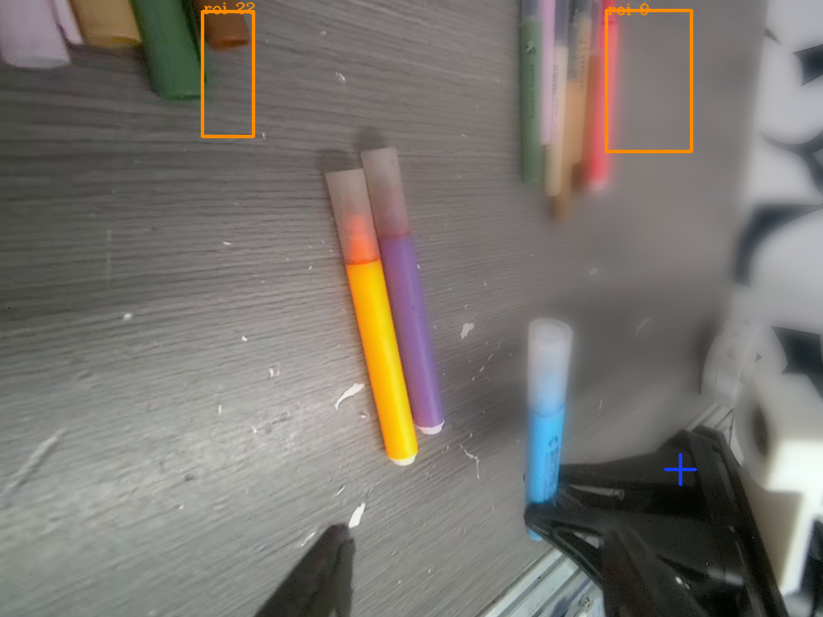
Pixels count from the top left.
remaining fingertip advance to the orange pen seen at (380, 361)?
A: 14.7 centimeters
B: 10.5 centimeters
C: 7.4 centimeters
B
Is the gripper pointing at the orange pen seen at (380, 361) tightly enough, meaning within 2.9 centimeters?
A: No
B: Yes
A
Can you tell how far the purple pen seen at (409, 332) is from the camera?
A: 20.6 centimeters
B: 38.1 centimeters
A
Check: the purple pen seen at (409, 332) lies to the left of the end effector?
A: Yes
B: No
A
